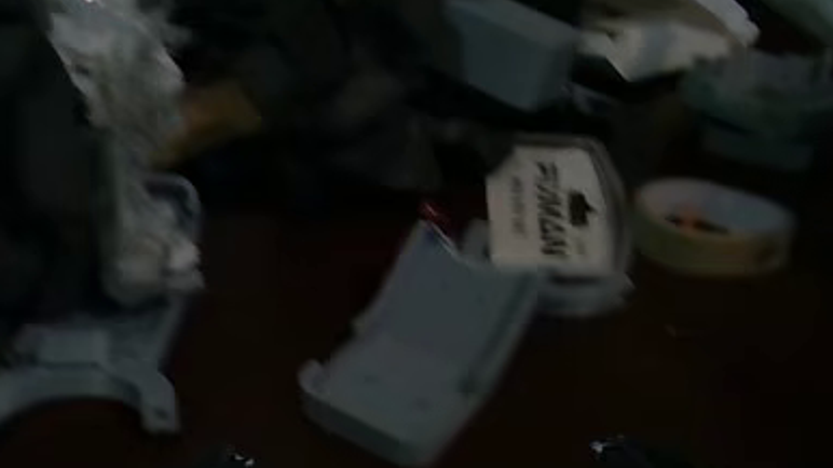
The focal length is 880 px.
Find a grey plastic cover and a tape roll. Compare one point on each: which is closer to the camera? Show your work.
Grey plastic cover: pixel (421, 359), depth: about 28.9 cm
Tape roll: pixel (713, 225), depth: about 35.4 cm
Comparison: 28.9 < 35.4
Closer: grey plastic cover
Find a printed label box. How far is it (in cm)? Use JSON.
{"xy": [547, 208], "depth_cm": 36.1}
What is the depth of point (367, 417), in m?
0.263
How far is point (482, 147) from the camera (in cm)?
38.3
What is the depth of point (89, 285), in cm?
30.5
